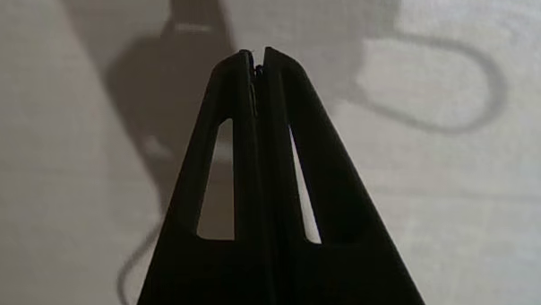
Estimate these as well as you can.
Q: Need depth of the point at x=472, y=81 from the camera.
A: Estimated at 33.3 cm.
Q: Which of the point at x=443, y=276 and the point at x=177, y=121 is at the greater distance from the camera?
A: I think the point at x=443, y=276.
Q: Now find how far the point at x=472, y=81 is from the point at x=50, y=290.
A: Roughly 41.3 cm in a straight line.
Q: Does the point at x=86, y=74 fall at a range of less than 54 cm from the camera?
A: yes
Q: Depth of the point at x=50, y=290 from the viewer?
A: Somewhere near 53.9 cm.
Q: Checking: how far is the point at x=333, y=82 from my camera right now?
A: About 34.3 cm from the camera.
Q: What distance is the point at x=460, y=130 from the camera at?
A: 35.9 cm from the camera.
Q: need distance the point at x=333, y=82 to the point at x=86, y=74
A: Just about 15.4 cm.
